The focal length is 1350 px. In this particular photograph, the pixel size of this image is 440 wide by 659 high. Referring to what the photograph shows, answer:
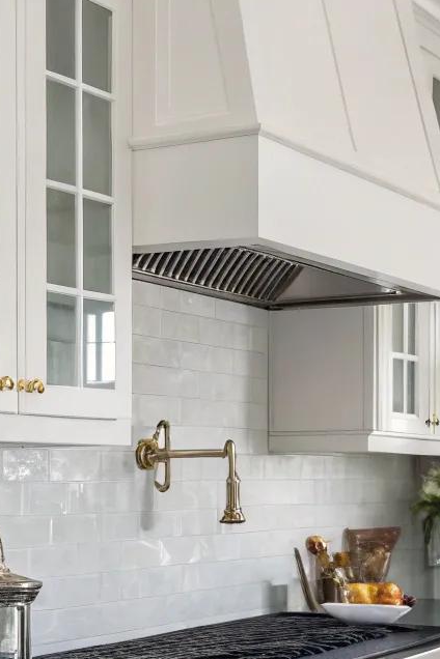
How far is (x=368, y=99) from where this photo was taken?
142 inches

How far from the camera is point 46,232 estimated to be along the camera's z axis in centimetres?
275

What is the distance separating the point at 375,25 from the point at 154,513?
4.71 ft

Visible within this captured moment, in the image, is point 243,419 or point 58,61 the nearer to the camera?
point 58,61

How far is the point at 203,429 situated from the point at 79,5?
1274 mm

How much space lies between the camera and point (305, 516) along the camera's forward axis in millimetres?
4248

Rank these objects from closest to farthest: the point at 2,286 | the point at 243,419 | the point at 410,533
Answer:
the point at 2,286
the point at 243,419
the point at 410,533

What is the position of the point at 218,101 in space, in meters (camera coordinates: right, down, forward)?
(0.00, -0.49, 3.01)

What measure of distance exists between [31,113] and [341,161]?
0.87 m

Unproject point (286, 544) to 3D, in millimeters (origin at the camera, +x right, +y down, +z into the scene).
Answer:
(205, 662, 4131)

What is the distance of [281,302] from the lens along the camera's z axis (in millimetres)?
4026

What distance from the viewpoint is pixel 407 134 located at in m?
3.78

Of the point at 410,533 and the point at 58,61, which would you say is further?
the point at 410,533

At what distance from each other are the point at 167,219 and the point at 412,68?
1.19 m

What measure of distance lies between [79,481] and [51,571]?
0.23 meters

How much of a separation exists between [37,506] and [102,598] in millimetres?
347

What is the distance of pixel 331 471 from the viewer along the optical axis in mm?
4444

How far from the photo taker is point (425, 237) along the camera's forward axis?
12.4 feet

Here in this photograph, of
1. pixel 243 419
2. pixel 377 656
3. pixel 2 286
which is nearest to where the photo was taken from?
pixel 2 286

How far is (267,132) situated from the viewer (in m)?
2.97

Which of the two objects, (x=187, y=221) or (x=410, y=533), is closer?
(x=187, y=221)

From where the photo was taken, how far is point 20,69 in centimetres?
272

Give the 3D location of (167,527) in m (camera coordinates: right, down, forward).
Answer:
(-0.14, 0.52, 3.56)
